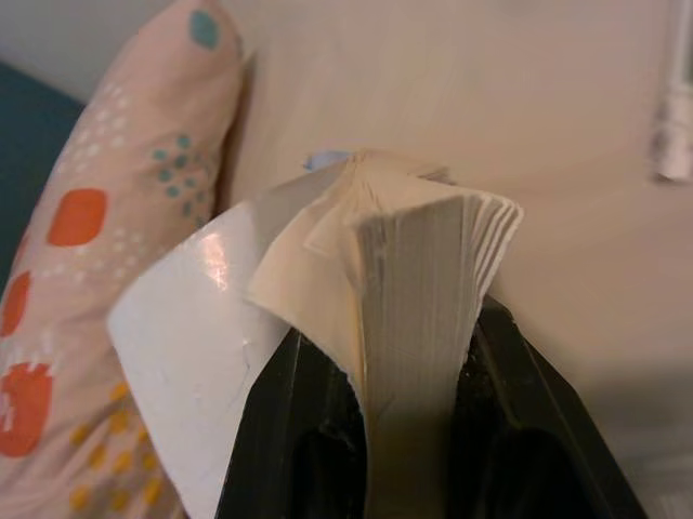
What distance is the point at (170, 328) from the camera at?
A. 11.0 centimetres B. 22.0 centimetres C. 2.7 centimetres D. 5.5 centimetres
A. 11.0 centimetres
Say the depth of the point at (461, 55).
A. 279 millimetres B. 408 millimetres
A. 279 millimetres
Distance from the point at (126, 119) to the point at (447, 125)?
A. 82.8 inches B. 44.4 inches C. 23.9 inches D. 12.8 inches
D. 12.8 inches
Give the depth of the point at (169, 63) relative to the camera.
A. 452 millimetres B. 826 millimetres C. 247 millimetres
A. 452 millimetres
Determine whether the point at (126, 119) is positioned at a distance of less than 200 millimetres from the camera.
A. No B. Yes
A. No
